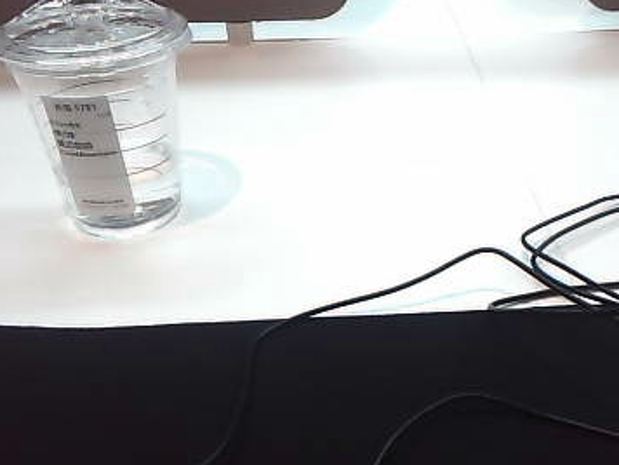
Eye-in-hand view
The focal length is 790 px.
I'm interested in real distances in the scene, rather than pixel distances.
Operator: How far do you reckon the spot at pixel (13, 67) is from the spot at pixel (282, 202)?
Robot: 15.8 centimetres.
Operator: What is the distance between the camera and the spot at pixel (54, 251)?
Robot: 43.8 centimetres.
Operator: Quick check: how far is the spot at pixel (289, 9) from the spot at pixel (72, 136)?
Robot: 34.8 centimetres.
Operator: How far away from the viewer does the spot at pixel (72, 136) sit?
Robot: 40.8 centimetres.
